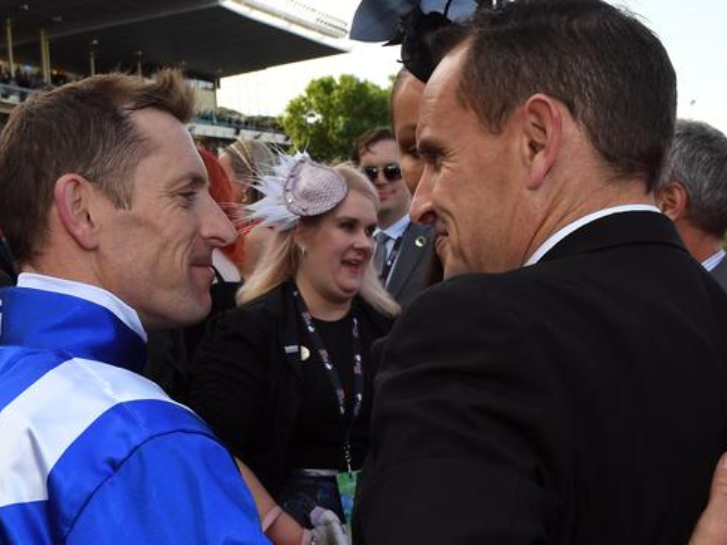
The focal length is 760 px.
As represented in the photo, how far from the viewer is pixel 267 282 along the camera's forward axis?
3512 mm

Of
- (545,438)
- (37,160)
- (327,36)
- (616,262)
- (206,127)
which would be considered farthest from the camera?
(327,36)

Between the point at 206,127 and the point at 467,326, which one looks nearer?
the point at 467,326

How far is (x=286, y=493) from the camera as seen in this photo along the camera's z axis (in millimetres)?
2980

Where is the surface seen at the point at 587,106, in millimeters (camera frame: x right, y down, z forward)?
(371, -275, 1246)

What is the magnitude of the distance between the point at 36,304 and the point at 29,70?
50951 millimetres

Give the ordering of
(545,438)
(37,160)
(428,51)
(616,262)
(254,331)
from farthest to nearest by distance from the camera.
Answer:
(254,331)
(428,51)
(37,160)
(616,262)
(545,438)

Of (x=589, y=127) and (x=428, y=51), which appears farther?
(x=428, y=51)

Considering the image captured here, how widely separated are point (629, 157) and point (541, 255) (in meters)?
0.22

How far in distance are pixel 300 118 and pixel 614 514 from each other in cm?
6157

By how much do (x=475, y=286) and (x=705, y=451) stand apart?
0.42 metres

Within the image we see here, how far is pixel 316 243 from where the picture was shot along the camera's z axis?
3543 mm

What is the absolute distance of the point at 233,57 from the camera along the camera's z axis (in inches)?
2333

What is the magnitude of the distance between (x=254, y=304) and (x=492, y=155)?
2064 mm

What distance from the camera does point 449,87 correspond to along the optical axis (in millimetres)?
1348

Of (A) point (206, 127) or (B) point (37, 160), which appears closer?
(B) point (37, 160)

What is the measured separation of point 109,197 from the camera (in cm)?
169

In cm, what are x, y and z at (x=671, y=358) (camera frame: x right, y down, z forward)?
(45, 12, 109)

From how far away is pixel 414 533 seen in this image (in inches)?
36.4

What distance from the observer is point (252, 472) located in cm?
288

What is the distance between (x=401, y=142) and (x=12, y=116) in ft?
4.80

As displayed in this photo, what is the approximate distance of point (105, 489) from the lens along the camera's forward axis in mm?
1228

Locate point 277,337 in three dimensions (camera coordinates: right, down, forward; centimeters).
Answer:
(-35, 26, 308)
